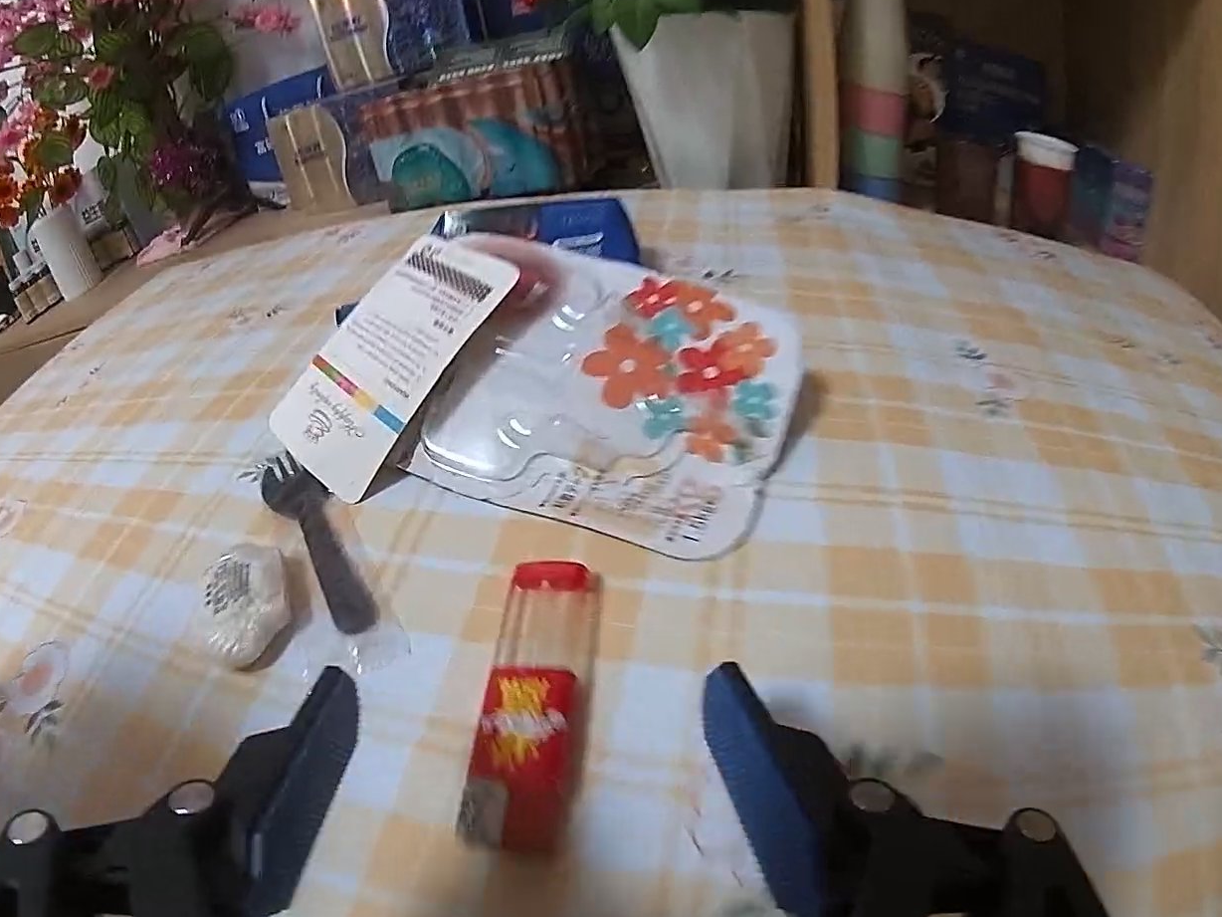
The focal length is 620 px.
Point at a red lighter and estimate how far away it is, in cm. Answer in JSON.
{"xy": [522, 757], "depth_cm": 13.6}
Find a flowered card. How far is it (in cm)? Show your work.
Position in the image: (628, 402)
Endpoints: (462, 354), (781, 449)
Size in the image = sqrt((781 - 462)^2 + (449 - 354)^2) = 333 px
Physical size: about 12.2 cm
Depth = focal length * physical size / size in the image = 620 * 12.2 / 333 = 22.7 cm
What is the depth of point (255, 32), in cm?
72.0
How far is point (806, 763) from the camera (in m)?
0.080
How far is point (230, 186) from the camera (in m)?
0.866
